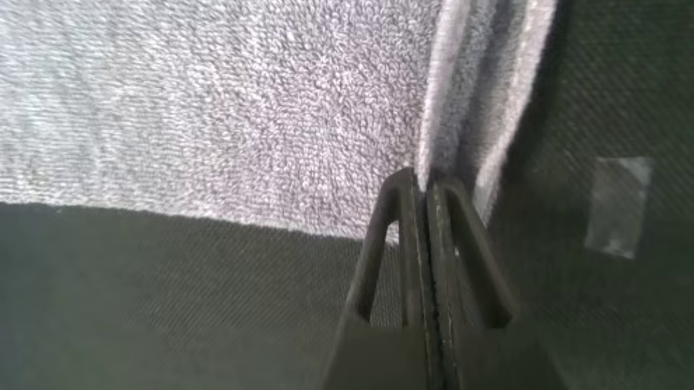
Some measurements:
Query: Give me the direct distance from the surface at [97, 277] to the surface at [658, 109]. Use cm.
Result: 22.5 cm
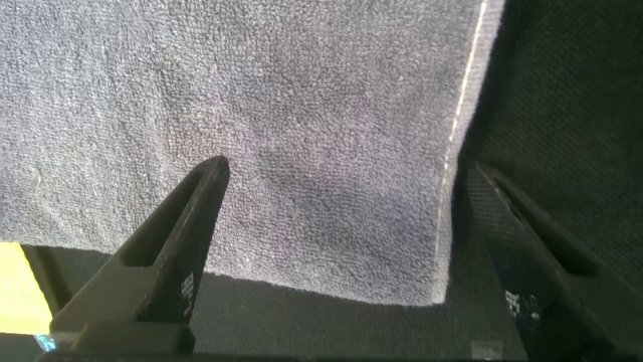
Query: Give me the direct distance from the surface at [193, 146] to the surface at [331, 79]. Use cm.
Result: 7.0 cm
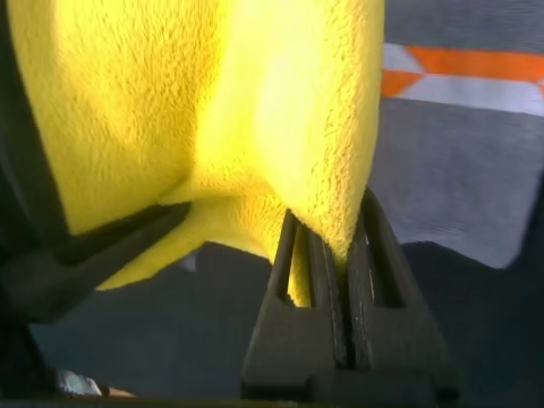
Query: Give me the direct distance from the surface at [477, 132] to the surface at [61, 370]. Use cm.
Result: 51.4 cm
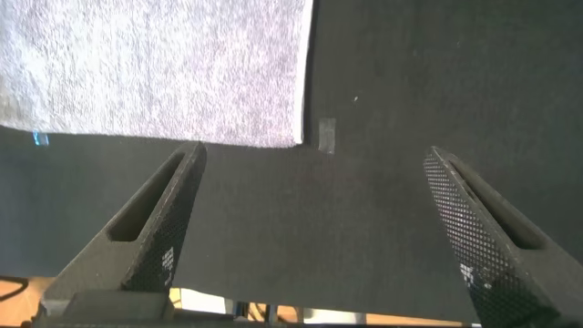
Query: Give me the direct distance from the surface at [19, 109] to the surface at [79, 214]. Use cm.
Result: 13.1 cm
